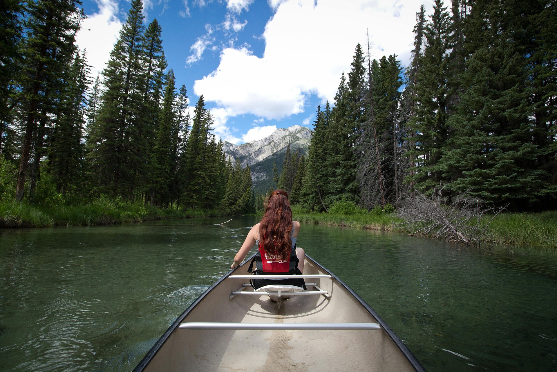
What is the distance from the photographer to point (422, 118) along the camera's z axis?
58.2 ft

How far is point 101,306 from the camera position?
12.4 ft

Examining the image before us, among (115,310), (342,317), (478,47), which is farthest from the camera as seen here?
(478,47)

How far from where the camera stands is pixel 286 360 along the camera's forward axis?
2150 mm

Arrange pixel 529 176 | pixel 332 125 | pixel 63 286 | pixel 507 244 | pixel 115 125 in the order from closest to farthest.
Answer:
pixel 63 286, pixel 507 244, pixel 529 176, pixel 115 125, pixel 332 125

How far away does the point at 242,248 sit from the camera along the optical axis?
345cm

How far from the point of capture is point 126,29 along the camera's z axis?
21672mm

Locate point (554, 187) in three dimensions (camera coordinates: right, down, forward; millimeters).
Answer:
(12742, 87, 12094)

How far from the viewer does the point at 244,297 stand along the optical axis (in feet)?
12.1

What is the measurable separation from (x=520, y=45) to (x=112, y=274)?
22.0 m

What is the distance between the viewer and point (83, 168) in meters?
19.3

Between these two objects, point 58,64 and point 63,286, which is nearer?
point 63,286

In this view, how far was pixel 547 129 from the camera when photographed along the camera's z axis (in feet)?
44.0

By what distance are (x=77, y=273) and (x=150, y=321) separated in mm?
3138

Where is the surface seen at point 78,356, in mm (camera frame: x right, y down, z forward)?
(-1918, 1632, 2510)

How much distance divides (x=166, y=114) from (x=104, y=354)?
31350mm

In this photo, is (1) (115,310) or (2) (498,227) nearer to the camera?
(1) (115,310)

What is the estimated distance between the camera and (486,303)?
4160mm

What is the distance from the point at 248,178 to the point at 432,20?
65.3 metres

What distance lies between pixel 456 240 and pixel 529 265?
3952 mm

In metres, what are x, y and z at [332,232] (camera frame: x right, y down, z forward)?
(3.41, 2.97, 16.58)

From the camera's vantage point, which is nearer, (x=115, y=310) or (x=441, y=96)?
(x=115, y=310)

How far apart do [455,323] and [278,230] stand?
8.86 ft
